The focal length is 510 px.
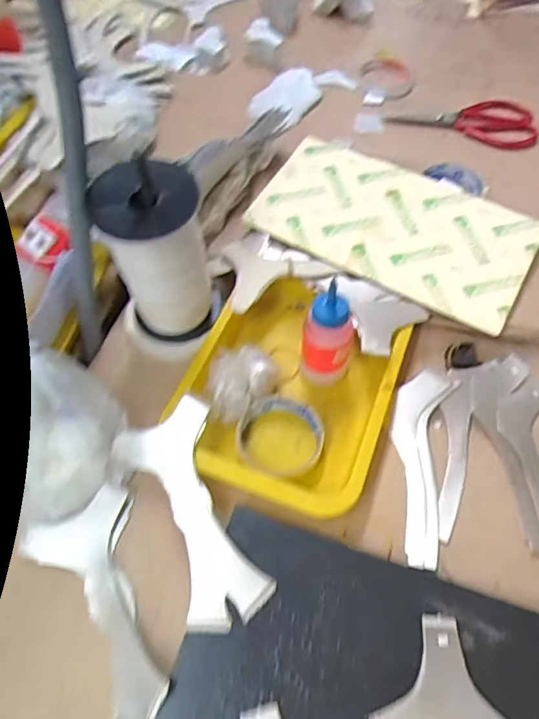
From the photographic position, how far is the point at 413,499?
0.48 metres

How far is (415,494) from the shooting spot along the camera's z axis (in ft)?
1.59

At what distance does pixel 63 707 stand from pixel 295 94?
2.637 feet

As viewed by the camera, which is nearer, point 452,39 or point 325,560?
point 325,560

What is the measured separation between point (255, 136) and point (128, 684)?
1.956 ft

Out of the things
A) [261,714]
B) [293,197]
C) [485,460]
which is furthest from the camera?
[293,197]

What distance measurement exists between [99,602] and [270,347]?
0.30m

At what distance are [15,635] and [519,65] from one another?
39.75 inches

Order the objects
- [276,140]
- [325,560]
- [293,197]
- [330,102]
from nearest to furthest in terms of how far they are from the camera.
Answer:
[325,560] < [293,197] < [276,140] < [330,102]

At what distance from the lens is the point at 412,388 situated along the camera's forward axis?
0.52 m

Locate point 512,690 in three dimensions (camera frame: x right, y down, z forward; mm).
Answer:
(180, 245, 381)

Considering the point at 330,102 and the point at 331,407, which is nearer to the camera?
the point at 331,407

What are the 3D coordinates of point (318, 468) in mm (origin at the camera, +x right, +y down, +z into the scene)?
(46, 103, 488)

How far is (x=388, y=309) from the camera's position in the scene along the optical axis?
21.54 inches

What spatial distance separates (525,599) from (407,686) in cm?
12.7

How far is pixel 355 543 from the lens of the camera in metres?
0.46

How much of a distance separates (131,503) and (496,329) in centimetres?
40.7

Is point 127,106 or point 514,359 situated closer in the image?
point 514,359

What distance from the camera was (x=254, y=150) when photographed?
67.1 centimetres

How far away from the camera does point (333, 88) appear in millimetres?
795

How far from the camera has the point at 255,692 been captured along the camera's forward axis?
1.261ft

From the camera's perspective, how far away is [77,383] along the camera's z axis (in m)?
0.48

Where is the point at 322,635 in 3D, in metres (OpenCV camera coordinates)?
(0.042, 0.216, 0.403)
